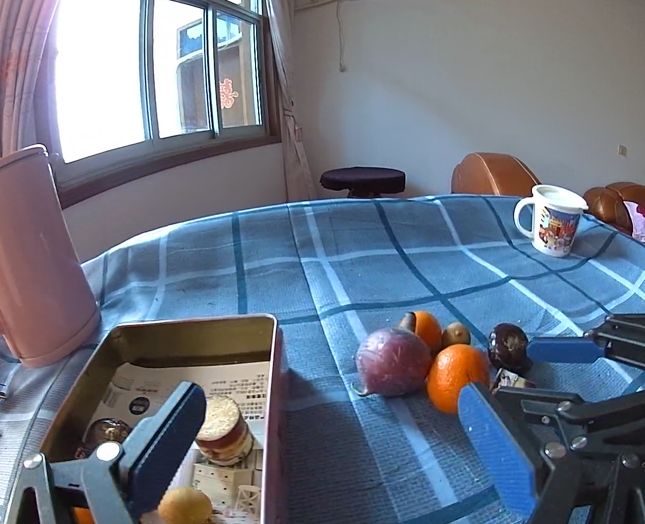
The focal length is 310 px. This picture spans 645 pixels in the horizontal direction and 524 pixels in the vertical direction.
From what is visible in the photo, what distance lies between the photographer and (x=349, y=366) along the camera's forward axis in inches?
9.07

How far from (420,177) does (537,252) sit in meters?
2.132

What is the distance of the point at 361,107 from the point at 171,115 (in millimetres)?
1509

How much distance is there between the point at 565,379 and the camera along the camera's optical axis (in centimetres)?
18.4

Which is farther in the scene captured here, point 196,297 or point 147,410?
point 196,297

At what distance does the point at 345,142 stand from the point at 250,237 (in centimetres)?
228.4

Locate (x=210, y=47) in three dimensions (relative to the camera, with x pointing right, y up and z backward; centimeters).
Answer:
(-66.5, 130.2, -144.8)

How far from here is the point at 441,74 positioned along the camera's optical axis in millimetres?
1989

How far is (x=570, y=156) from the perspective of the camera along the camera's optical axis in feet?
6.107

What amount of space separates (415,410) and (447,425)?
2.5 cm

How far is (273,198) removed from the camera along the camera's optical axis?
2.300 meters

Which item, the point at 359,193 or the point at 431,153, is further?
the point at 431,153

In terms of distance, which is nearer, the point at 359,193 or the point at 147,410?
the point at 147,410

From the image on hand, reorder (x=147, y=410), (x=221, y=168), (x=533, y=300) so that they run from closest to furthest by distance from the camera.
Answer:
1. (x=147, y=410)
2. (x=533, y=300)
3. (x=221, y=168)

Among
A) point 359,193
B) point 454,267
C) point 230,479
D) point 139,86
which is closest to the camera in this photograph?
point 230,479

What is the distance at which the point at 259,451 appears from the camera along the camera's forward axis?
161 millimetres

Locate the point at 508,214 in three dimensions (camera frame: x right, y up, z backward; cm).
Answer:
(32.4, 9.1, -47.2)

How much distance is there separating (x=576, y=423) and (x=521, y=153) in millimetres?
2617

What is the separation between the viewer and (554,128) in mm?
1834

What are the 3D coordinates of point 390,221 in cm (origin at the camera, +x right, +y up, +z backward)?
(9.7, 5.9, -44.0)

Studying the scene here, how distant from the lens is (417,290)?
33.2 cm

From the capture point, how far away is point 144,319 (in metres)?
0.298

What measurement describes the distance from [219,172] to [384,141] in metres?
1.363
